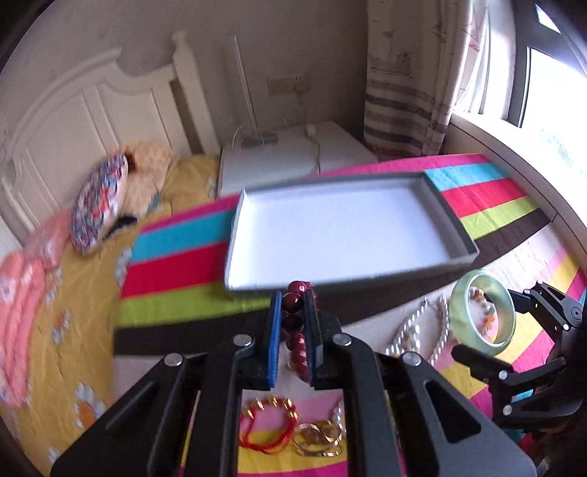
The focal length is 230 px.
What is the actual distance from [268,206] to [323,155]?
446 millimetres

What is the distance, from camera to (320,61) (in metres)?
0.705

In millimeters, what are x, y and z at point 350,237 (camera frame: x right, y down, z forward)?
(70, -5, 266)

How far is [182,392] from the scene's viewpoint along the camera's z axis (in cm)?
5.7

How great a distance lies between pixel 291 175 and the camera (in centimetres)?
63.1

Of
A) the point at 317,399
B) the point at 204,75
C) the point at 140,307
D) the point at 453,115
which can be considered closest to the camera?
the point at 317,399

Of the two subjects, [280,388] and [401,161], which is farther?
[401,161]

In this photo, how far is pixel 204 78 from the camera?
659 mm

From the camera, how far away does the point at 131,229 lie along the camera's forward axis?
1.995 ft

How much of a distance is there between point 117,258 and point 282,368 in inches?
25.43

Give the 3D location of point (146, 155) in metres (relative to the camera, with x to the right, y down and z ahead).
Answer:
(-0.556, -0.328, 0.686)

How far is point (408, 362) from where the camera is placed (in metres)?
0.063

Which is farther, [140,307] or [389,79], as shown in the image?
[389,79]

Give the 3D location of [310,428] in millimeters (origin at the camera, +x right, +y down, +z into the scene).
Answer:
(15, 153, 138)

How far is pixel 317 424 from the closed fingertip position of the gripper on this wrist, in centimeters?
11.7

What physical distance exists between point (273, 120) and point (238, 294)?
2.807 feet

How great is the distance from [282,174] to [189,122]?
50.0 centimetres

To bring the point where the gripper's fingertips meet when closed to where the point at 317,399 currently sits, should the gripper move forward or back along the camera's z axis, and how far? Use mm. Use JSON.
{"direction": "forward", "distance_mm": 26}

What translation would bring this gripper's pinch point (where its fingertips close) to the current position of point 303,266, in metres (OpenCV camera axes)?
(0.013, -0.007, 0.118)

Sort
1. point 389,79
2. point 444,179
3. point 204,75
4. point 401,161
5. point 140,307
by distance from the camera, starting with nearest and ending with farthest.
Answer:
point 140,307
point 444,179
point 401,161
point 389,79
point 204,75

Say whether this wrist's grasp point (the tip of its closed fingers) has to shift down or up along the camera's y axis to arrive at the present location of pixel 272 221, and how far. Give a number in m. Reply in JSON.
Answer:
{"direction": "up", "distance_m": 0.061}

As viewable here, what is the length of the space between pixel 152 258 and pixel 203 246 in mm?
91

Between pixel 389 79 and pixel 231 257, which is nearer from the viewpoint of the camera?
pixel 231 257

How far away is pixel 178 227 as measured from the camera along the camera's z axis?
328 mm

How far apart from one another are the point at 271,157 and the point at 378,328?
66.2 cm

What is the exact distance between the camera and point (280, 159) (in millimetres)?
702

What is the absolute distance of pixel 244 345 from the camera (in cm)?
7.7
